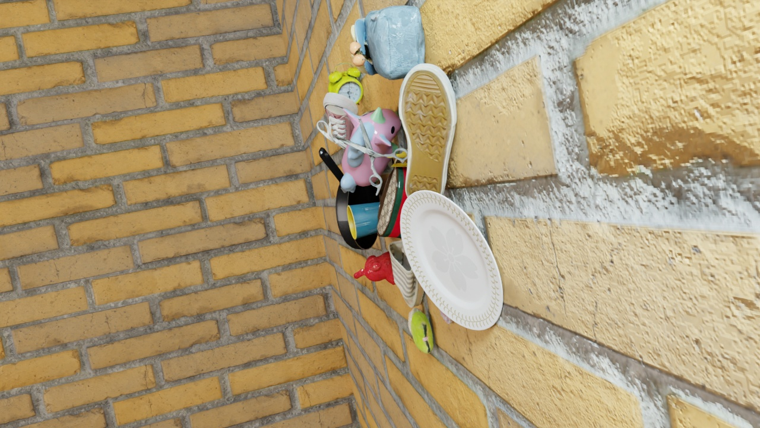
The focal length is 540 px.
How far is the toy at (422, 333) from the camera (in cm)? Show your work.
Edge pixels: (413, 308), (429, 353)
Real span across the line of sight ≈ 10.7 cm
Span in the image = sqrt((429 - 413)^2 + (353 - 308)^2) = 48 px
Distance = focal length * real span / span in the image = 540 * 10.7 / 48 = 120.4 cm
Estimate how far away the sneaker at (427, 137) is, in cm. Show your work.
Edge pixels: (426, 63), (432, 191)
Real span across the line of sight ≈ 20.2 cm
Span in the image = sqrt((432 - 426)^2 + (191 - 63)^2) = 128 px
Distance = focal length * real span / span in the image = 540 * 20.2 / 128 = 85.2 cm
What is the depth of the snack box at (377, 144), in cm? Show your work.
Edge pixels: (366, 114), (382, 172)
Real span across the line of sight ≈ 14.4 cm
Span in the image = sqrt((382 - 366)^2 + (172 - 114)^2) = 60 px
Distance = focal length * real span / span in the image = 540 * 14.4 / 60 = 129.6 cm
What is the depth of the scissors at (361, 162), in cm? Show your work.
Edge pixels: (378, 107), (372, 185)
Real span across the line of sight ≈ 14.6 cm
Span in the image = sqrt((378 - 372)^2 + (185 - 107)^2) = 78 px
Distance = focal length * real span / span in the image = 540 * 14.6 / 78 = 101.1 cm
